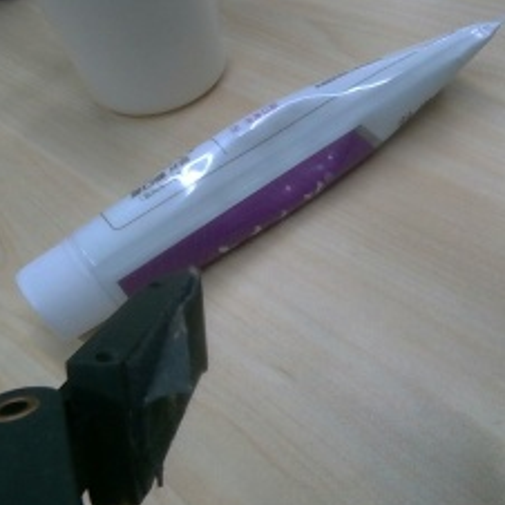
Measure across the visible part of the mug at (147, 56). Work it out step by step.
Actual size ≈ 6.8 cm
Opposite edges: (68, 56), (224, 56)
Size in pixels = 224 - 68 = 156 px
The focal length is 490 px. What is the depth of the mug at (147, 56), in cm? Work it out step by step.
Distance from the camera = focal length * actual size / size in pixels = 490 * 6.8 / 156 = 21.4 cm
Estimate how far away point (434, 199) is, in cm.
17.8
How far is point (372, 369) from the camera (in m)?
0.14
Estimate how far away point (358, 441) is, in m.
0.13
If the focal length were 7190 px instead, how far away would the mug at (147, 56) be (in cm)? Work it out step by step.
Distance from the camera = focal length * actual size / size in pixels = 7190 * 6.8 / 156 = 313.4 cm
